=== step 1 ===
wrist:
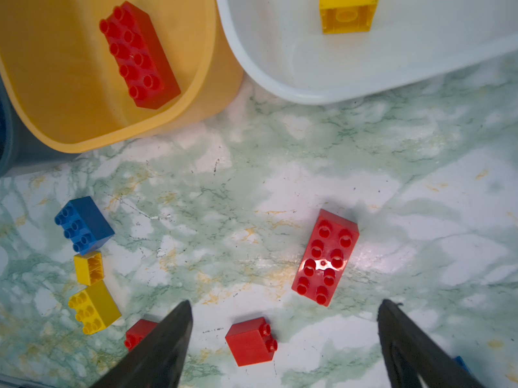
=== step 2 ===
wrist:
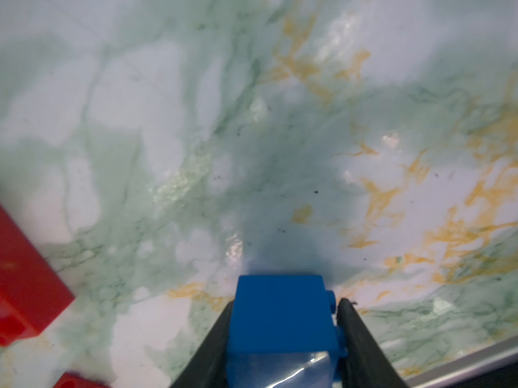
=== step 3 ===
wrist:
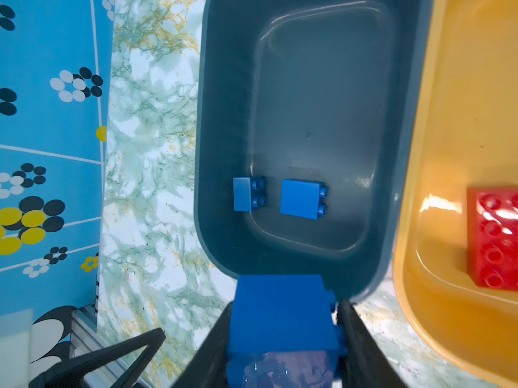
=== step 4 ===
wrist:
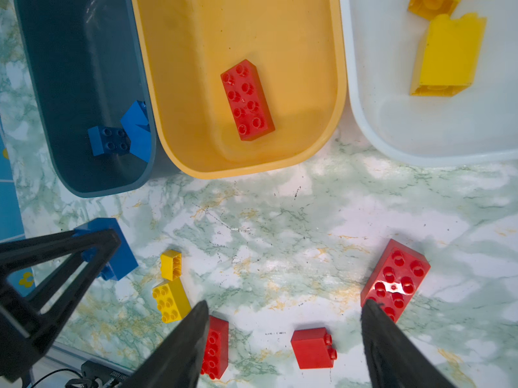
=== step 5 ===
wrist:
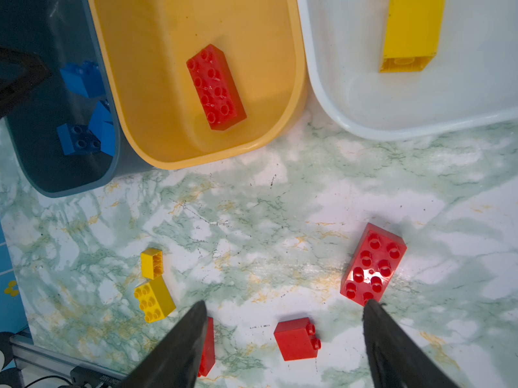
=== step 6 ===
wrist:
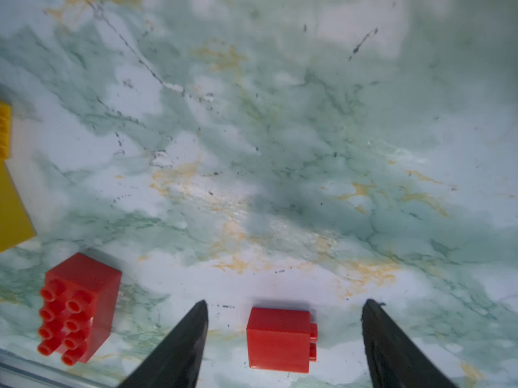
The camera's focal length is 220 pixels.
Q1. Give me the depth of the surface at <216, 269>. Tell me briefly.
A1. Approximately 141 millimeters.

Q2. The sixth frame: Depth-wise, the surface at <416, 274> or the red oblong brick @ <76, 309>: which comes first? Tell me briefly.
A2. Closer: the surface at <416, 274>

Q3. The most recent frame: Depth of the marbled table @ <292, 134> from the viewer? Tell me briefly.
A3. Around 107 millimeters.

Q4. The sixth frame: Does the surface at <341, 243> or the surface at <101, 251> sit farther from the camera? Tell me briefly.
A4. The surface at <101, 251>, it's more distant.

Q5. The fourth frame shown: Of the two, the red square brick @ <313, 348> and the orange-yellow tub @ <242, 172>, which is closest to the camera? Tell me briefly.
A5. The orange-yellow tub is closest.

